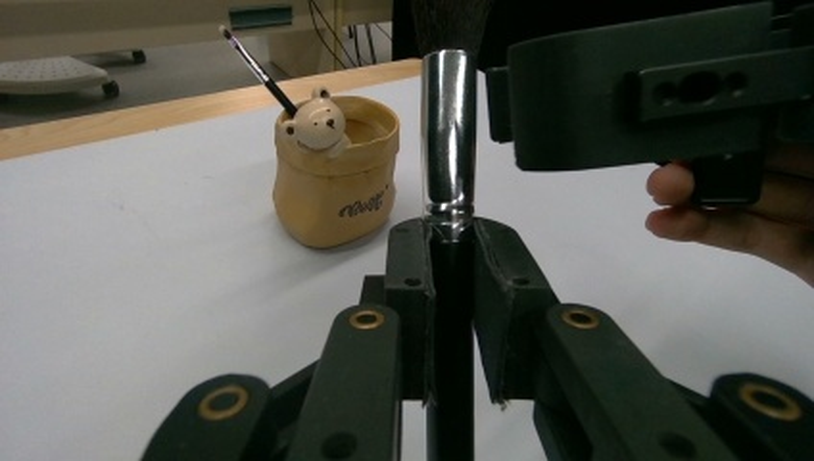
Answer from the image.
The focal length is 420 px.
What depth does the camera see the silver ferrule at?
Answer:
8.7 cm.
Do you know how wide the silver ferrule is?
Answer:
1.1 cm.
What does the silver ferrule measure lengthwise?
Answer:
4.0 cm.
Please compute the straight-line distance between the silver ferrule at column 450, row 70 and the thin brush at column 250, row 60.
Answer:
20.0 cm.
